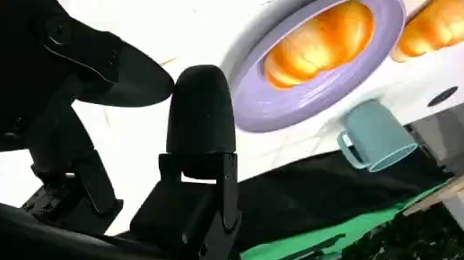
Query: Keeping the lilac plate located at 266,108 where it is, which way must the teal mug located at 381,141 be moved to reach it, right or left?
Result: left
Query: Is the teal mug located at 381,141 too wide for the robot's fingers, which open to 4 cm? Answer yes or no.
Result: yes
